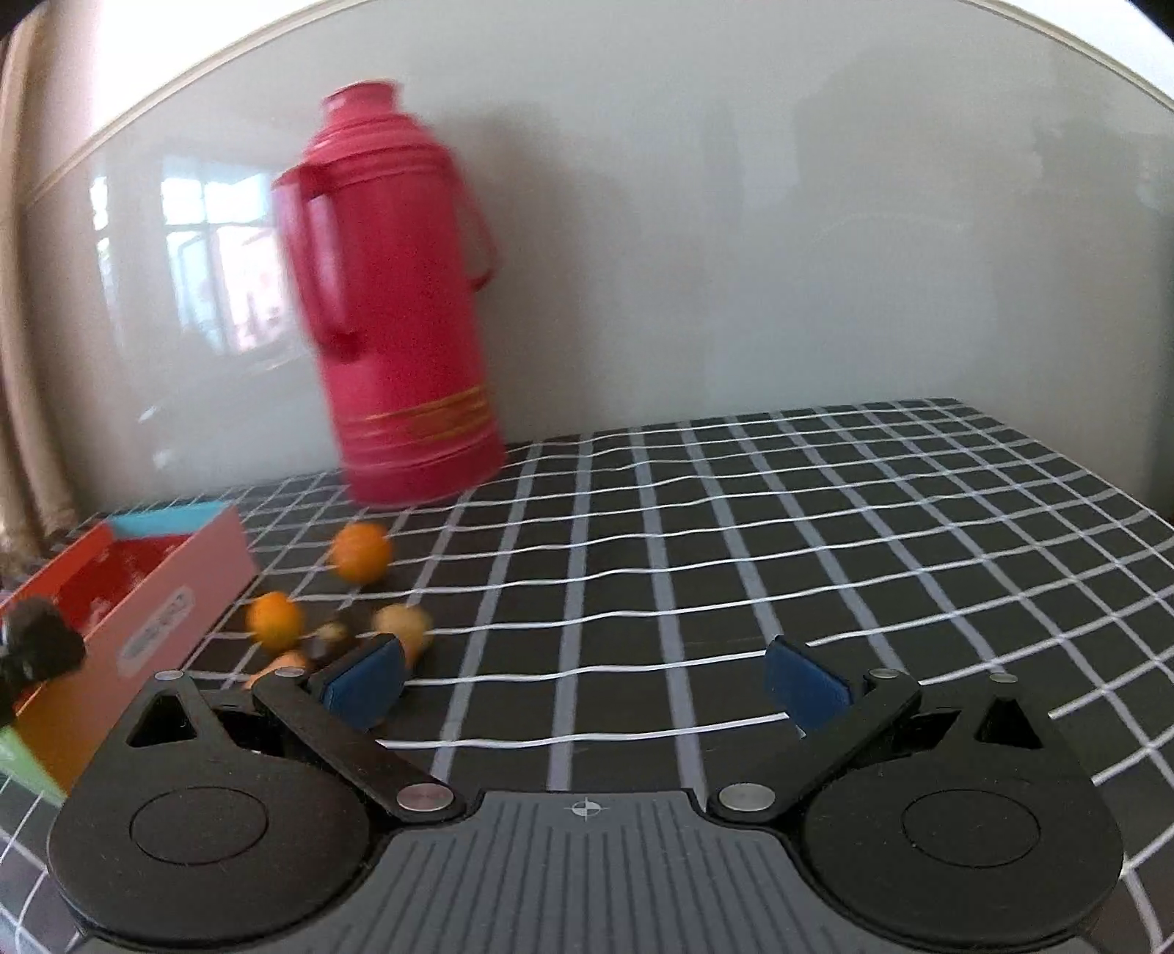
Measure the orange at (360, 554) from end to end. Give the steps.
Physical size ~ 3.8 cm
Edge pixels: (360, 522), (360, 585)
Size in pixels = 585 - 522 = 63 px
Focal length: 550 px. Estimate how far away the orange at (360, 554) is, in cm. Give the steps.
Distance = focal length * physical size / size in pixels = 550 * 3.8 / 63 = 33.2 cm
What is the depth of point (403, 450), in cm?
41.4
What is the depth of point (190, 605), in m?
0.270
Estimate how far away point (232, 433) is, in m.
0.560
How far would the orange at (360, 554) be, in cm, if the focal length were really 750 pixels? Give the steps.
Distance = focal length * physical size / size in pixels = 750 * 3.8 / 63 = 45.2 cm
